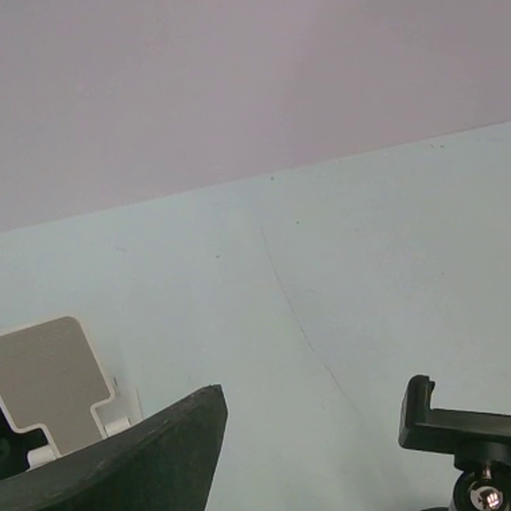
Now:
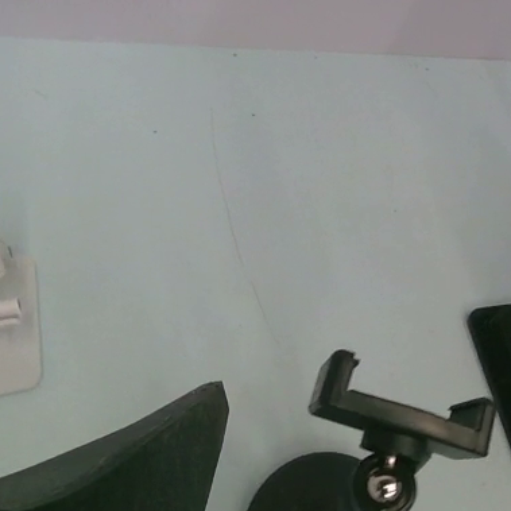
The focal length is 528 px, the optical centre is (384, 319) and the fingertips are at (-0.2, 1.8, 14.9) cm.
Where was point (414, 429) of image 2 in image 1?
[501, 434]
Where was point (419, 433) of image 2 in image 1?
[507, 437]
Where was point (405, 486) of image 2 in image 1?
[506, 494]
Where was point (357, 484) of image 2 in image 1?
[460, 499]
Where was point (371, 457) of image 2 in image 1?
[467, 473]
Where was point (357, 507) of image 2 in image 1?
out of view
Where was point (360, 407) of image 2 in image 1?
[445, 423]
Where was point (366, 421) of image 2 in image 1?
[453, 438]
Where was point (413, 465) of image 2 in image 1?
[510, 473]
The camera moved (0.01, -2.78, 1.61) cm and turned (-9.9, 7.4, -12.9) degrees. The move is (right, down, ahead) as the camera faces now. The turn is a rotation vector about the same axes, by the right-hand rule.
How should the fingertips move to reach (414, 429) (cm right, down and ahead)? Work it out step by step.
In image 1: (501, 434)
Lens distortion: small
Without the rotation = (501, 434) rotated by (9.9, -7.4, 12.9) degrees = (412, 355)
Disparity in y = 355 - 429 = -74 px
Pixels from centre = 355 - 319 = 36 px
Depth = (focal length * move down - pixels from centre * move ahead) / disparity = (528 * (-2.78) - 36 * 1.61) / (-74) = (-1467.84 - 57.96) / (-74) = -1525.8 / (-74) = 20.6 cm
Right of the camera = (x - centre x) * depth / focal length = (414 - 384) * 20.6 / 528 = 1.2 cm
Down from the camera = (y - centre y) * depth / focal length = (429 - 319) * 20.6 / 528 = 4.3 cm
From the fingertips = (right, down, depth) - fingertips = (1.2, 4.3, 20.6) - (-0.2, 1.8, 14.9) = (1.4, 2.5, 5.7) cm
Would closing now pinch that exact spot? no
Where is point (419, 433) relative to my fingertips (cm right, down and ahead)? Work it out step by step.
In image 1: (507, 437)
Lens distortion: small
Without the rotation = (507, 437) rotated by (9.9, -7.4, 12.9) degrees = (417, 359)
Disparity in y = 359 - 433 = -74 px
Pixels from centre = 359 - 319 = 40 px
Depth = (focal length * move down - pixels from centre * move ahead) / disparity = (528 * (-2.78) - 40 * 1.61) / (-74) = (-1467.84 - 64.4) / (-74) = -1532.24 / (-74) = 20.7 cm
Right of the camera = (x - centre x) * depth / focal length = (419 - 384) * 20.7 / 528 = 1.4 cm
Down from the camera = (y - centre y) * depth / focal length = (433 - 319) * 20.7 / 528 = 4.5 cm
From the fingertips = (right, down, depth) - fingertips = (1.4, 4.5, 20.7) - (-0.2, 1.8, 14.9) = (1.6, 2.7, 5.8) cm
Would closing now pinch that exact spot? no
